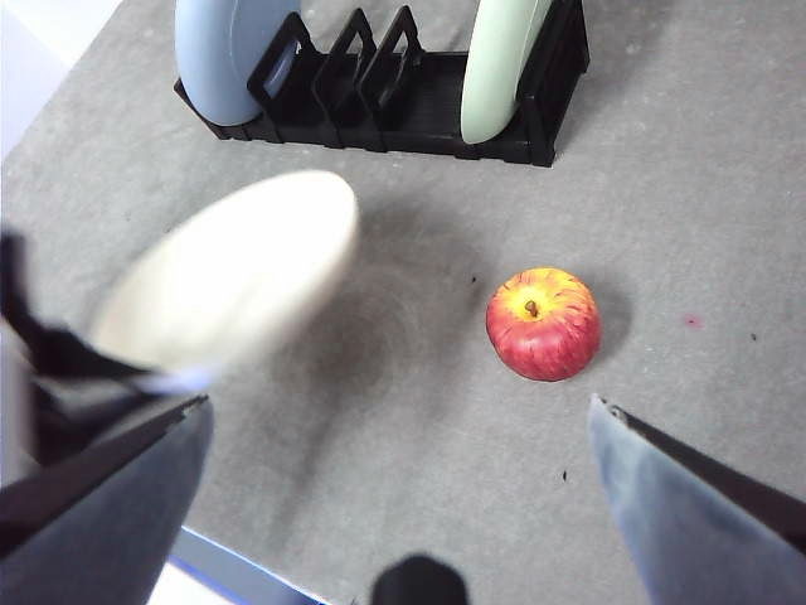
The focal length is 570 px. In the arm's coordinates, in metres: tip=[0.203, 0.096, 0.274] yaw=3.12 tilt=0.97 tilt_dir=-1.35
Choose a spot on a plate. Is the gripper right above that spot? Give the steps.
Plate: at (233, 284)
Spot straight below the gripper: (555, 563)
Offset right in the image ~ -0.198 m
Offset up in the image ~ 0.183 m
Image right, in the arm's axes = (cos(yaw), sin(yaw)) = (cos(3.12), sin(3.12)) = (-1.000, 0.022)
Image up, in the arm's axes = (-sin(yaw), cos(yaw)) = (-0.022, -1.000)
Move = offset right * image right + offset up * image up = -0.198 * (-1.000, 0.022) + 0.183 * (-0.022, -1.000) = (0.194, -0.187) m
Target = tip + move = (0.203, 0.096) + (0.194, -0.187) = (0.397, -0.091) m
Distance to move = sqrt(0.194**2 + (-0.187)**2) = 0.269 m
Lined up (within 0.02 m)? 0.269 >= 0.02, so no
